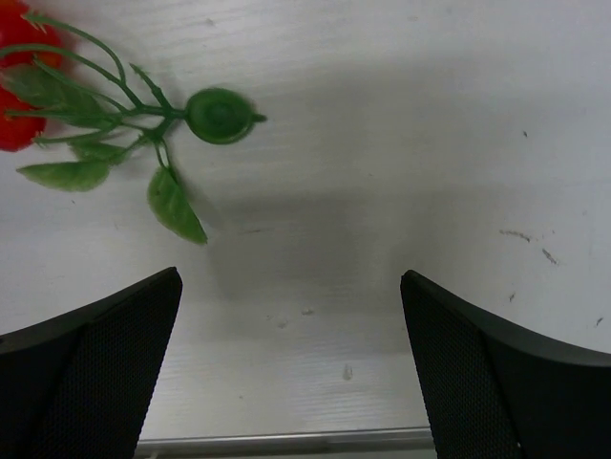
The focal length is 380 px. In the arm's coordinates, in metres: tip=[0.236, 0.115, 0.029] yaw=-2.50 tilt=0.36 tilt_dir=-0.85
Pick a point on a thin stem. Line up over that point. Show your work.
Thin stem: pixel (34, 18)
Going straight down, the gripper lands at: (293, 248)
Gap right in the image ~ -0.074 m
Gap up in the image ~ 0.089 m
Image right, in the arm's axes = (cos(yaw), sin(yaw)) = (cos(-2.50), sin(-2.50)) = (-0.801, -0.598)
Image up, in the arm's axes = (-sin(yaw), cos(yaw)) = (0.598, -0.801)
Move = gap right * image right + gap up * image up = -0.074 * (-0.801, -0.598) + 0.089 * (0.598, -0.801) = (0.112, -0.027) m
New position = tip + move = (0.236, 0.115) + (0.112, -0.027) = (0.348, 0.088) m
Distance to move = sqrt(0.112**2 + (-0.027)**2) = 0.115 m
Lined up before the move (within 0.02 m)? 0.115 >= 0.02, so no
